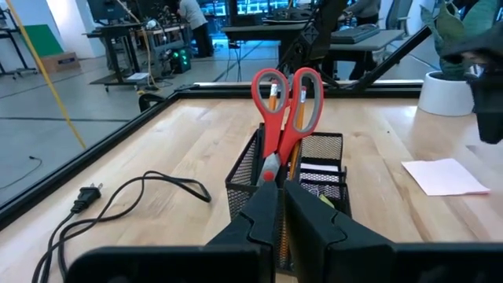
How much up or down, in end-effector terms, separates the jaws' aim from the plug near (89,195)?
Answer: 0.13 metres down
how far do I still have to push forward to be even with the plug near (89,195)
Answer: 0.21 metres
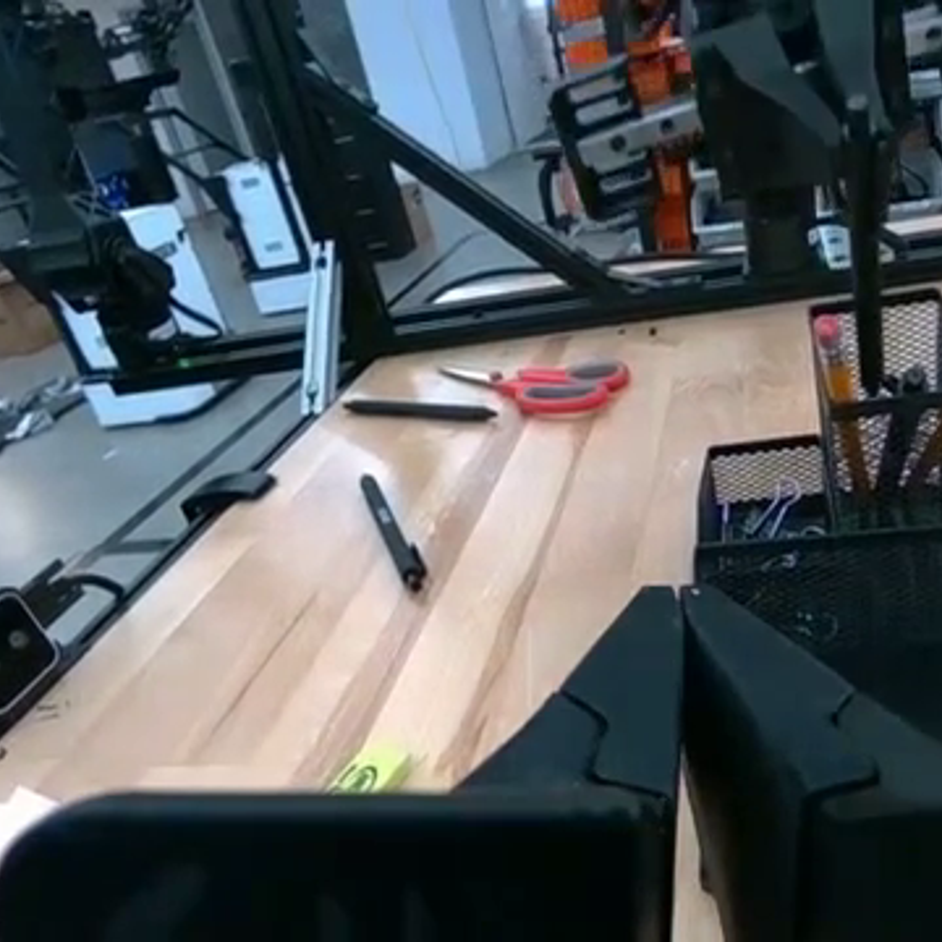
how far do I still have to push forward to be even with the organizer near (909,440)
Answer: 0.18 metres
